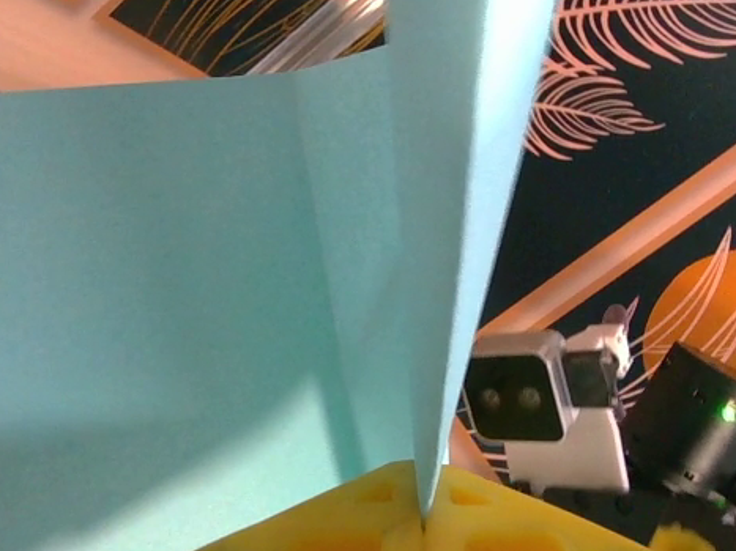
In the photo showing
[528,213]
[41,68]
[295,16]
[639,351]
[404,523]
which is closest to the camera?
[404,523]

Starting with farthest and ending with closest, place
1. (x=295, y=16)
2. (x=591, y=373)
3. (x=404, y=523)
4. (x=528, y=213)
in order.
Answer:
(x=295, y=16) → (x=528, y=213) → (x=591, y=373) → (x=404, y=523)

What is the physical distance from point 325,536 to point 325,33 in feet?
2.591

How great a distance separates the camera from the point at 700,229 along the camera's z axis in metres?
0.638

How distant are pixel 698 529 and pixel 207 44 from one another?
68.3 cm

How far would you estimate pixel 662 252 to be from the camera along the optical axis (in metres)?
0.651

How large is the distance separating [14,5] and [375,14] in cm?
40.5

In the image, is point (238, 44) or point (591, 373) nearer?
point (591, 373)

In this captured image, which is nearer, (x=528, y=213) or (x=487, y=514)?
(x=487, y=514)

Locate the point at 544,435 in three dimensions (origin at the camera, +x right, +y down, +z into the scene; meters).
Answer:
(0.071, 0.064, 0.246)

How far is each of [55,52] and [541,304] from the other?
557 mm

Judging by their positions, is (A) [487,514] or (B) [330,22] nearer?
(A) [487,514]

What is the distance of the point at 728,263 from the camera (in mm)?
628

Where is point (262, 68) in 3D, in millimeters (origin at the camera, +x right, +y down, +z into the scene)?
(-133, -262, 793)

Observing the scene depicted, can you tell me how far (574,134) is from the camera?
687 mm

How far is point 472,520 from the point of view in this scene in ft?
0.239

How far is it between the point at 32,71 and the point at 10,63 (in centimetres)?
2.2

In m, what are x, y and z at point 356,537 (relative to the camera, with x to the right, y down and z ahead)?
(-0.001, 0.030, 0.072)

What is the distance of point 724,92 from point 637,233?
172mm

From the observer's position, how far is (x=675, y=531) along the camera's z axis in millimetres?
209

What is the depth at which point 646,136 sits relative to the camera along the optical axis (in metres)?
0.658

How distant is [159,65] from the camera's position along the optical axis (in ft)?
2.278

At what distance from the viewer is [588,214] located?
0.681 metres
